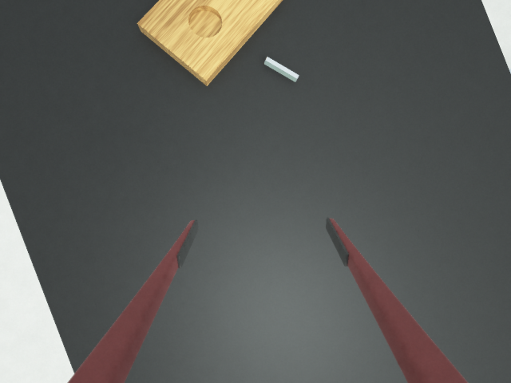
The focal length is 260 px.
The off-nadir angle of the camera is 8 deg.
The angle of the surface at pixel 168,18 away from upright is 90 deg.
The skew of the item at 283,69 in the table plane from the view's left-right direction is 28 deg.
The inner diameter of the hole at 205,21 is 0.037 m.
